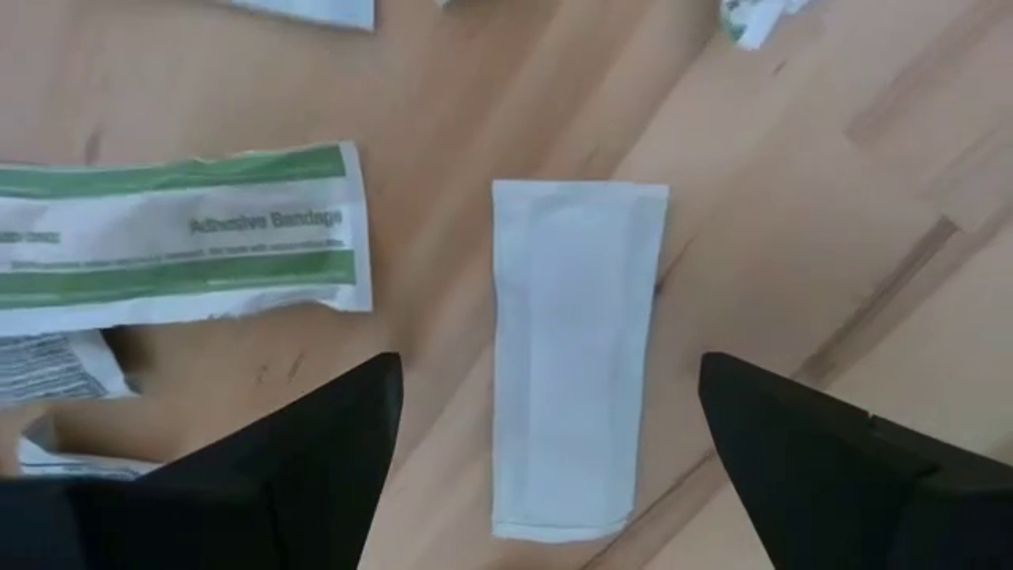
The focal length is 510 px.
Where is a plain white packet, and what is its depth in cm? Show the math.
Location: (578, 230)
Opposite edges: (496, 361), (643, 361)
Apparent span = 643 - 496 = 147 px
Actual span ≈ 3.1 cm
Distance = focal length × actual span / apparent span = 510 × 3.1 / 147 = 10.8 cm
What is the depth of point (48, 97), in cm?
9.1
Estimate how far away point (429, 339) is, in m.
0.109
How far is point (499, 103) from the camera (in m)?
0.091
